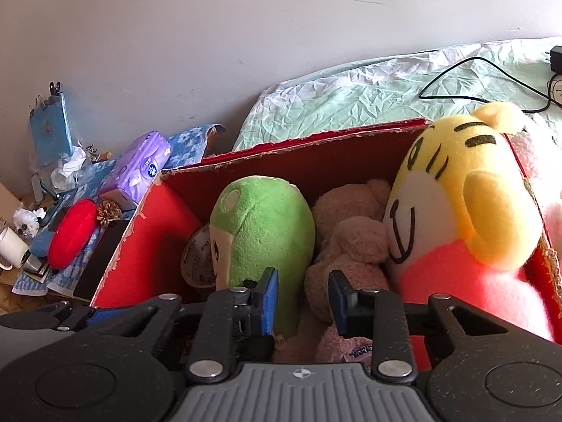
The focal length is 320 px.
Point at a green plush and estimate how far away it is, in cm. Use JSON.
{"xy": [261, 218], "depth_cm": 18.7}
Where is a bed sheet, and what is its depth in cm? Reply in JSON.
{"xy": [368, 92], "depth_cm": 50.6}
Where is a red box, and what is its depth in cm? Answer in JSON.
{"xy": [143, 269], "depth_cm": 24.4}
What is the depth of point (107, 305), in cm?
20.1
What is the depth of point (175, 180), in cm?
28.0
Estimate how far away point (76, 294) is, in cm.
40.8
